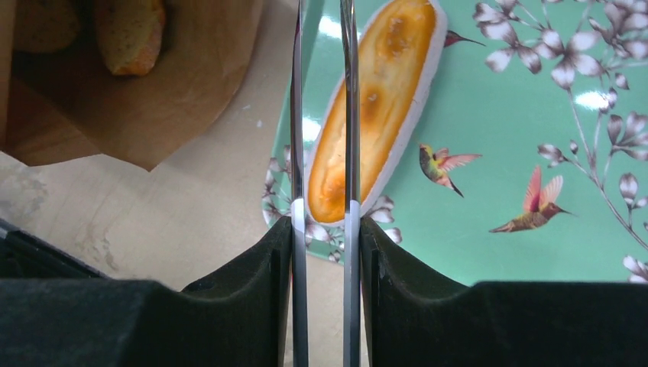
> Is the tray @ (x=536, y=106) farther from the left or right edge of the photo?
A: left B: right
A: left
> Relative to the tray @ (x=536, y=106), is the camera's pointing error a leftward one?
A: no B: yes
B: yes
